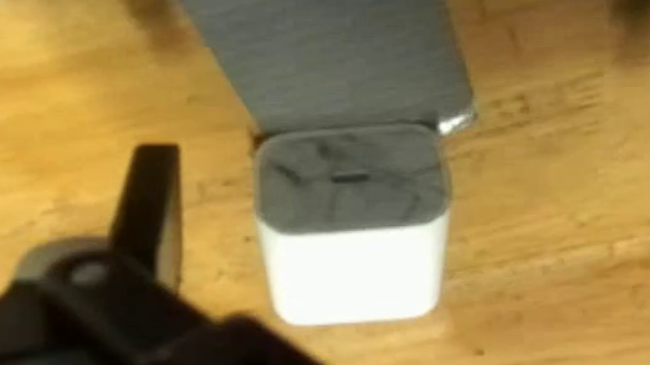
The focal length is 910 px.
**How much jaw opening does the charging adaptor at (x=353, y=235) require (cm)?**
4.0 centimetres

**What's the distance from my viewpoint to the charging adaptor at (x=353, y=235) (cm)?**
19.0 centimetres

